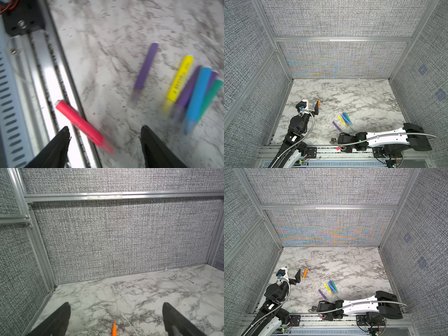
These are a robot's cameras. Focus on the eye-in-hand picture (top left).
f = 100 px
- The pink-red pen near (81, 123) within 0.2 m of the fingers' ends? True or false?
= True.
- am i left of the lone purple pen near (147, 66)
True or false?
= True.
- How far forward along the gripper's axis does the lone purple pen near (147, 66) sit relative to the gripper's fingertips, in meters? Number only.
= 0.115
